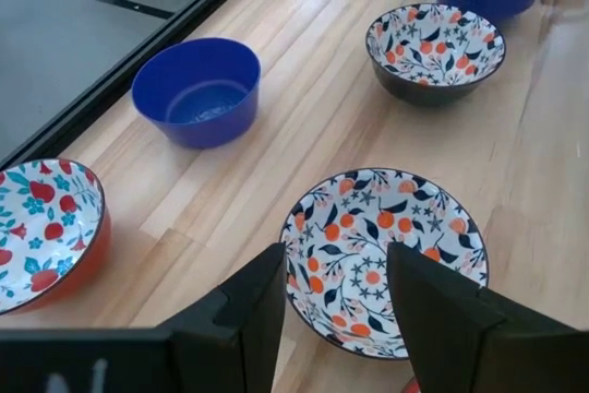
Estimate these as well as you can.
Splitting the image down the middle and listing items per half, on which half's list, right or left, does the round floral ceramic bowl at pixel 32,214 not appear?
right
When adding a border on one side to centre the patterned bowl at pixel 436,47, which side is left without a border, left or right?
left
